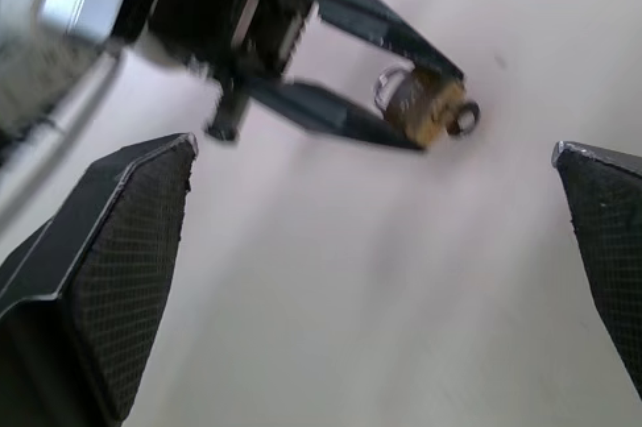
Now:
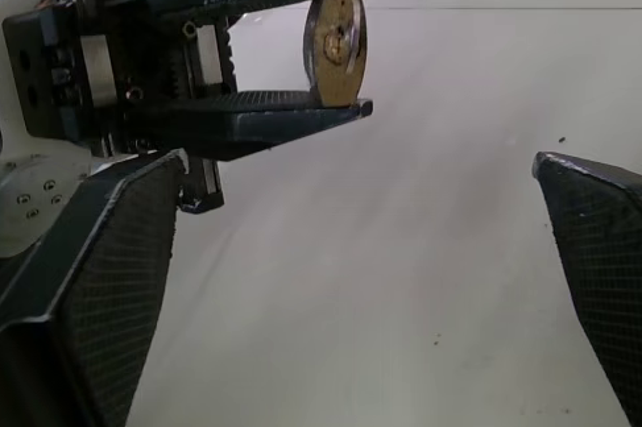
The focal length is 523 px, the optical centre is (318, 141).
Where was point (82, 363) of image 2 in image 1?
on the gripper
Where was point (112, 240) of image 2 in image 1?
on the gripper
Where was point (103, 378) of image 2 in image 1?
on the gripper
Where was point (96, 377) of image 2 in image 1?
on the gripper
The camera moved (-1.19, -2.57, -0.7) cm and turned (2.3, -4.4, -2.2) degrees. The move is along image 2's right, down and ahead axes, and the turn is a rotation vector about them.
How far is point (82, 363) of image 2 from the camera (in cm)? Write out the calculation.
In image 1: it moves with the camera, so can't triangulate
Depth ≈ 6.0 cm
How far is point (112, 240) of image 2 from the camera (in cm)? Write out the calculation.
In image 1: it moves with the camera, so can't triangulate
Depth ≈ 6.7 cm
